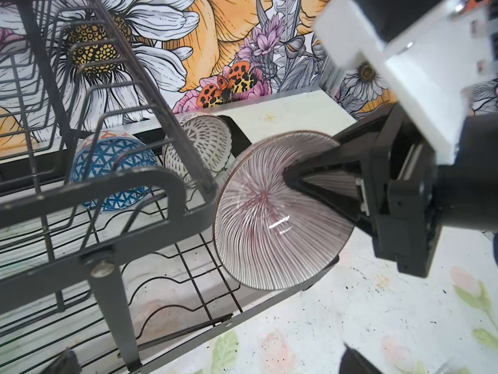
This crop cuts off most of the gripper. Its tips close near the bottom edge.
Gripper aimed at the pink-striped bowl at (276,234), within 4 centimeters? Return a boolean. false
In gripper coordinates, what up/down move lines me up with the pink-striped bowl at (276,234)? Go 30 millimeters down.
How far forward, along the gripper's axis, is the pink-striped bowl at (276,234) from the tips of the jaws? That'd be 139 millimeters.
